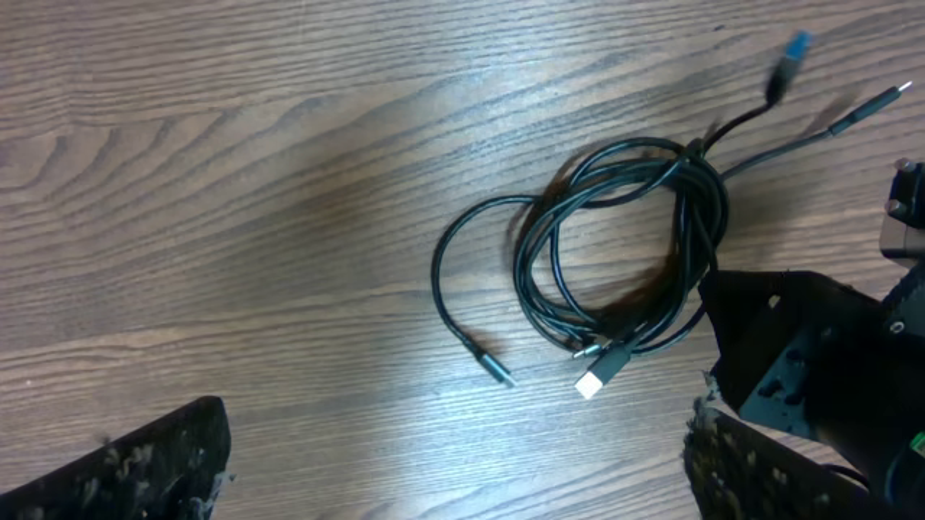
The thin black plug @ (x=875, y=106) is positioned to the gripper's right.
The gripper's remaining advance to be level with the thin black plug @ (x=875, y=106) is 9 in.
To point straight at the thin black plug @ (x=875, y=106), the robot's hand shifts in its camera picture up.
